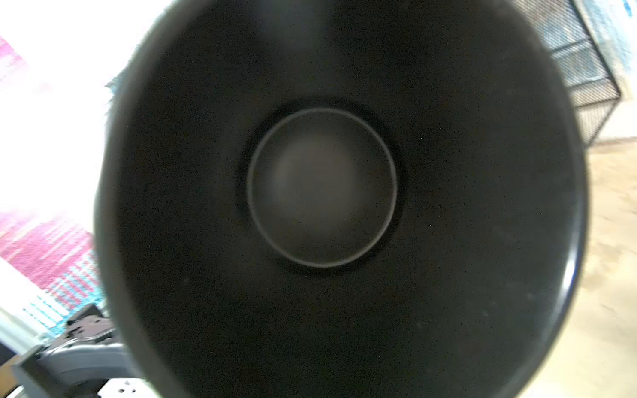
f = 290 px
Input: From the camera's point of view, how much farther is pixel (x=136, y=11) than pixel (x=528, y=8)? (Unit: centimeters) Tell me briefly.
Output: Pixel (x=136, y=11) is 18.1 cm farther back.
Input: Is pixel (x=326, y=375) less than 3 cm away from where the picture was taken? Return a boolean.
Output: False
Input: Compare pixel (x=332, y=346) with pixel (x=99, y=17): which one is closer to the camera? Tell me briefly.
Output: I'd say pixel (x=332, y=346).
Input: Please tell me the depth of pixel (x=608, y=46) as seen from the camera. (Unit: centimeters) Tell me briefly.
Output: Maybe 42.5 cm.
Input: What distance separates pixel (x=581, y=373) from the camera? (Unit: centimeters) Tell me briefly.
Output: Around 29.0 cm.
